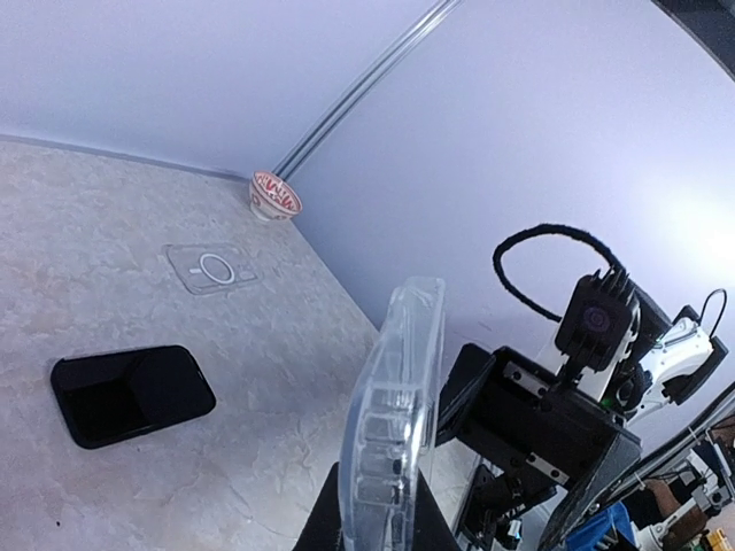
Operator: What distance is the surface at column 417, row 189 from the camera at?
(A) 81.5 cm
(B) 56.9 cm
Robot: A
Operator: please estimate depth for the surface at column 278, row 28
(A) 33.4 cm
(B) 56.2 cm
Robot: B
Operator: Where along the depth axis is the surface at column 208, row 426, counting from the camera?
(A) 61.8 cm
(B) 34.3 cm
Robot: B
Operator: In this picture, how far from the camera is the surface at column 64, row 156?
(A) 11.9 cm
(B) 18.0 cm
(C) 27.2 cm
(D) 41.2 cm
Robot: D
